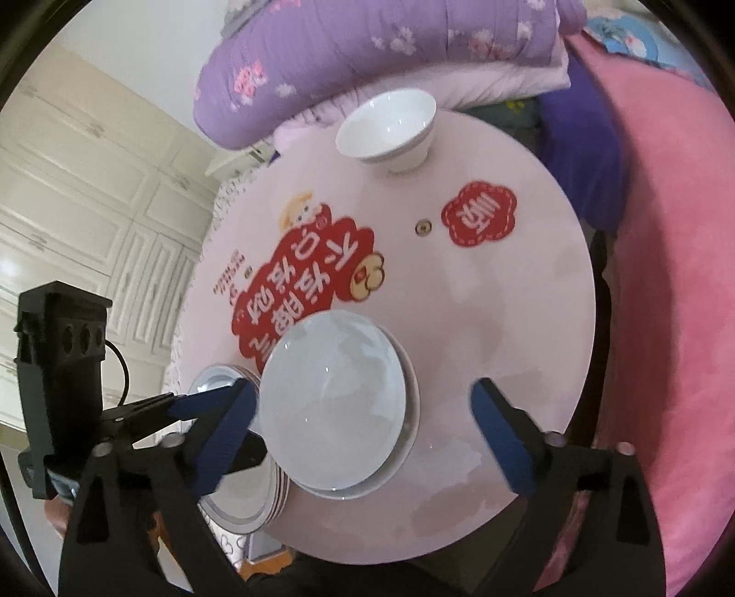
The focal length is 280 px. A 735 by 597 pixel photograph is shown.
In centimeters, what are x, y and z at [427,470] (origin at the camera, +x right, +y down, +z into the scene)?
(5.3, 13.4, 19.2)

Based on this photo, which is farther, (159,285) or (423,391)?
(159,285)

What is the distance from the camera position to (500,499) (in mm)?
154

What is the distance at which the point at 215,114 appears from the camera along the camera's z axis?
571 millimetres

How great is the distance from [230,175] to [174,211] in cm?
54.3

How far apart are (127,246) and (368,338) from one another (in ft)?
6.394

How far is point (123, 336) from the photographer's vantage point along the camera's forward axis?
136.1 centimetres

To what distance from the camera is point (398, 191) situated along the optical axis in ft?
0.957

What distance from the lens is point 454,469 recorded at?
0.182m

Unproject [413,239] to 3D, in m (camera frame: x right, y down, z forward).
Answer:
(0.049, -0.060, 0.264)

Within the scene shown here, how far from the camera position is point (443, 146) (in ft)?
0.917

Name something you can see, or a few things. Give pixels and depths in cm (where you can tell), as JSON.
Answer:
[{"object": "pale plates", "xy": [333, 404]}, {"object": "table", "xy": [528, 322], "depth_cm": 18.7}, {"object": "grey-rimmed plates", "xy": [239, 505], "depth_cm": 23.9}, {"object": "bowl", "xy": [388, 131], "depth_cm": 28.5}, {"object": "purple quilt", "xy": [368, 51]}]

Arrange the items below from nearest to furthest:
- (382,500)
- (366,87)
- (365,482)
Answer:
(365,482) < (382,500) < (366,87)

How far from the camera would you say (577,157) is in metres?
0.349

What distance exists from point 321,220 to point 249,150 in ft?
4.042

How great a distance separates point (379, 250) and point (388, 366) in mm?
151

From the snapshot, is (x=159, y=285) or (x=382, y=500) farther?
(x=159, y=285)

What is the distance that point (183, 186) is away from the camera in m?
1.610
